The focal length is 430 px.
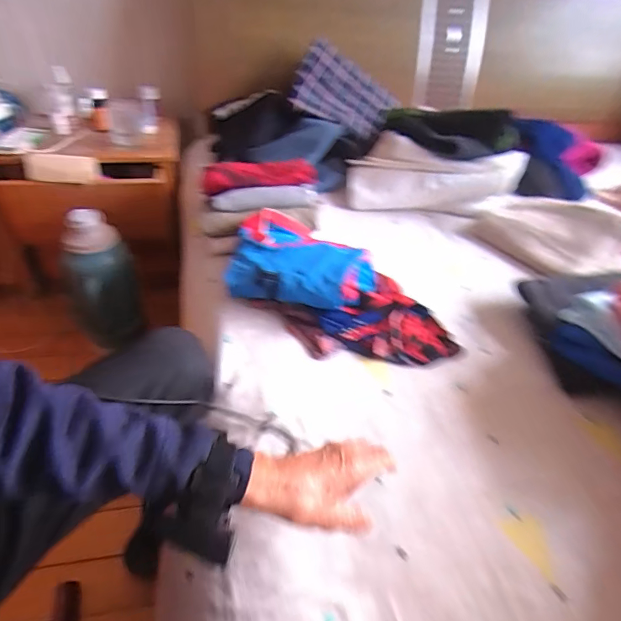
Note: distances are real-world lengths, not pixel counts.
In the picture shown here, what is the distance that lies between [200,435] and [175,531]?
0.289 feet

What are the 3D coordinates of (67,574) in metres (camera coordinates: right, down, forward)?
(-0.440, 0.480, 0.785)

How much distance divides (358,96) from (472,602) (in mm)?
1174

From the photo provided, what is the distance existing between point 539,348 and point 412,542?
43.1 cm

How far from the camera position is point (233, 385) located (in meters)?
0.628

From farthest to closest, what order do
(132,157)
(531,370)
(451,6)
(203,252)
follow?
(451,6), (132,157), (203,252), (531,370)

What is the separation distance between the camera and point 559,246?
0.923 metres

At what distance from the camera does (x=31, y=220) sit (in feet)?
3.539

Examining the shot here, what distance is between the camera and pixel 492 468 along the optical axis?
57.8cm

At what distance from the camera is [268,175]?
3.014 feet

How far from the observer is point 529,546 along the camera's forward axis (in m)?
0.502

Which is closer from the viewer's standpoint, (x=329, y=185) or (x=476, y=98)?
(x=329, y=185)

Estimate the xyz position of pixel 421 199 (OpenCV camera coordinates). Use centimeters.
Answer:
(27.5, -27.5, 107.3)

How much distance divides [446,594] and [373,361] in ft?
1.088

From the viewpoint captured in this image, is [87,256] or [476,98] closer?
[87,256]

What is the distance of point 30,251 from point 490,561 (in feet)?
4.106

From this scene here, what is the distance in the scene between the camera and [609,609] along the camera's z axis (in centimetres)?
45.2

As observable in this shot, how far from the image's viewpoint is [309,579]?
0.454 meters

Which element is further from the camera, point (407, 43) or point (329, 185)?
point (407, 43)

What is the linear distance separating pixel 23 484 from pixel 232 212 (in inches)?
25.78

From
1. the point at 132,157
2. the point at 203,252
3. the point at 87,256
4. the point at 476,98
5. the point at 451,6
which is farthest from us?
the point at 476,98

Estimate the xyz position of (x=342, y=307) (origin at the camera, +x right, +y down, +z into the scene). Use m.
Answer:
(0.052, -0.005, 0.710)

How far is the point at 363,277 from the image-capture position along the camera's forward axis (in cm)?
72.0
